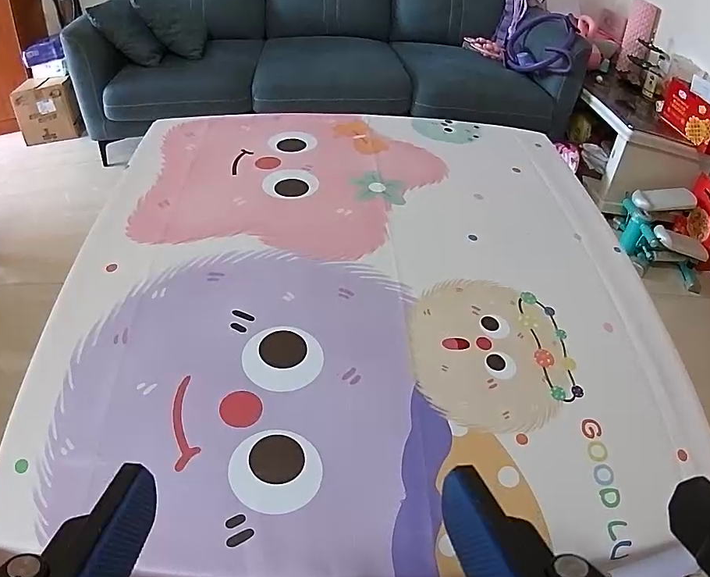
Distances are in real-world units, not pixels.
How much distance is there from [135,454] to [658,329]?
560 millimetres

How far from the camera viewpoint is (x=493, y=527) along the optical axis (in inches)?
3.55

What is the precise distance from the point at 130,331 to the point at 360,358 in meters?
0.216

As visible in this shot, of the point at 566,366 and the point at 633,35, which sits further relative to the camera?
the point at 633,35

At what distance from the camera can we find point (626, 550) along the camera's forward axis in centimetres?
30.7

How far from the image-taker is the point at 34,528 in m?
0.270

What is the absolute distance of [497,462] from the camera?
1.171 ft

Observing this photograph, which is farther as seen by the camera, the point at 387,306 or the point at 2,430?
the point at 2,430

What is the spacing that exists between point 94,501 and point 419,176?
0.544 meters

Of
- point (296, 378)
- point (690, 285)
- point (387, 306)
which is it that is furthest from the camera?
point (690, 285)

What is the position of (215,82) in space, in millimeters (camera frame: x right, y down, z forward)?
(-502, -792, 1658)

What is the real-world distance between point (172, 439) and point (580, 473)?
33.8 centimetres

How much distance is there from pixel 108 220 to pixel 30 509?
0.364 meters

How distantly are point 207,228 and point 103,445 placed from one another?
0.279 meters

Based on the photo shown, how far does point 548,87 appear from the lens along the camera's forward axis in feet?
6.128

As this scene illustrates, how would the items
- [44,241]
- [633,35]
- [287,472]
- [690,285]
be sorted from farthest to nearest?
1. [633,35]
2. [690,285]
3. [44,241]
4. [287,472]

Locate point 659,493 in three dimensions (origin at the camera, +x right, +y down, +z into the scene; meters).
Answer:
(0.281, 0.172, 0.341)

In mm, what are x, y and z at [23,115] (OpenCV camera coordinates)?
(-1600, -921, 1878)

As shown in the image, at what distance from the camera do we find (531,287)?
0.508 metres

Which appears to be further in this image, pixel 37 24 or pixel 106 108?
pixel 37 24

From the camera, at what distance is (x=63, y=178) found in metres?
1.776

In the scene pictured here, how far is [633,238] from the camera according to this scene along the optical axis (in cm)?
175.5

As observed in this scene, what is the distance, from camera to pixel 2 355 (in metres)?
1.119
